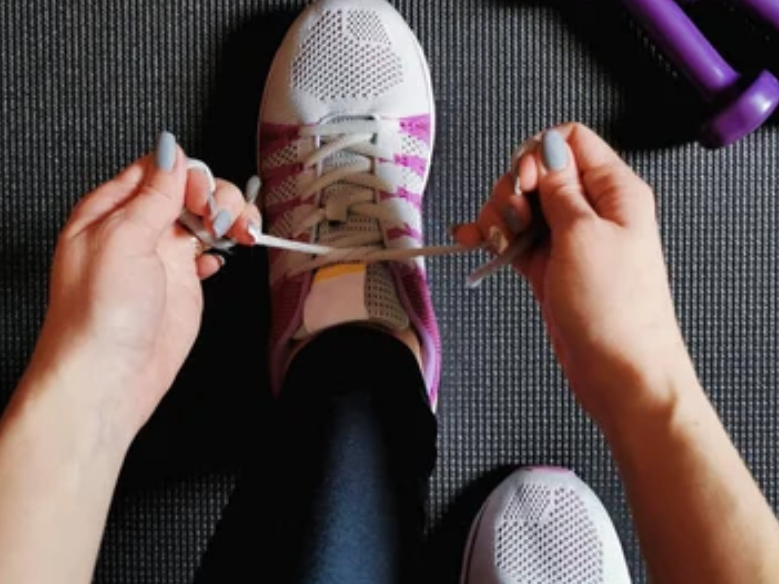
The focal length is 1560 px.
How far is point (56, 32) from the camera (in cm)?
90.2
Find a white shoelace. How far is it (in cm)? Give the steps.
Position in the image: (351, 214)
Edge pixels: (191, 165), (529, 245)
Size in pixels = √((529 - 191)² + (245 - 165)²) = 347 px
Real size ≈ 19.5 cm
Distance from the camera = focal length × real size / size in pixels = 1560 × 19.5 / 347 = 87.7 cm
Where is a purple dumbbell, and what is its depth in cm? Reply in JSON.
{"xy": [680, 36], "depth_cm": 86.8}
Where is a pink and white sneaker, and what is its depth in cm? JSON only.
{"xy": [347, 176], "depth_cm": 88.0}
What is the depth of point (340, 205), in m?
0.870
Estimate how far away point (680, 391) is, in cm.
69.6
